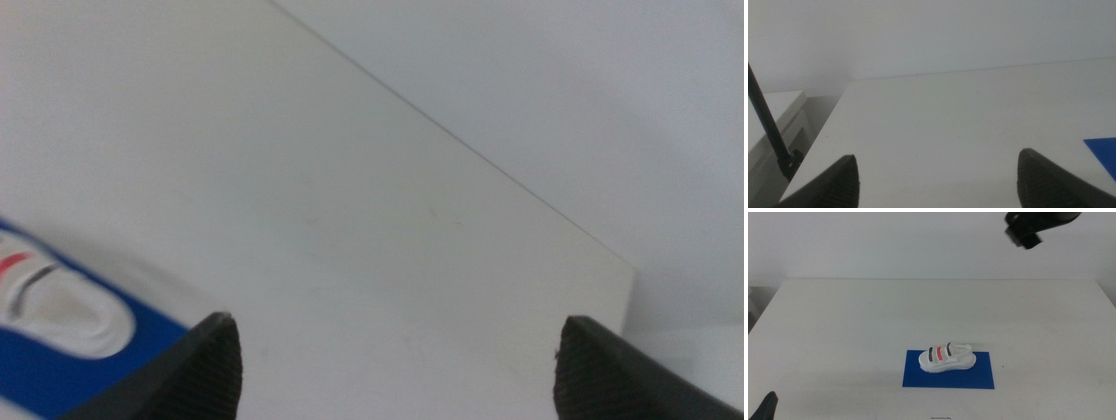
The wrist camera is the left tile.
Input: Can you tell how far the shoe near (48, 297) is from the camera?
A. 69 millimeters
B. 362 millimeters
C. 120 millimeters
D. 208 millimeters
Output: B. 362 millimeters
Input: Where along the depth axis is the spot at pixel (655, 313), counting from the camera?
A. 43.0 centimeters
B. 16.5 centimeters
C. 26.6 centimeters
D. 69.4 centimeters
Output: D. 69.4 centimeters
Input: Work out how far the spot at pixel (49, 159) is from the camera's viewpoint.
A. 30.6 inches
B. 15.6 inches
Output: B. 15.6 inches
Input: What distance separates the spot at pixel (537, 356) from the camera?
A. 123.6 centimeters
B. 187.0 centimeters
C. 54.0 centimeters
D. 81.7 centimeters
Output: C. 54.0 centimeters
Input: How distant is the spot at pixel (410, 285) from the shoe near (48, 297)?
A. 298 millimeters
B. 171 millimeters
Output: A. 298 millimeters
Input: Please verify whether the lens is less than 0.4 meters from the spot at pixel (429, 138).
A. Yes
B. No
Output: B. No
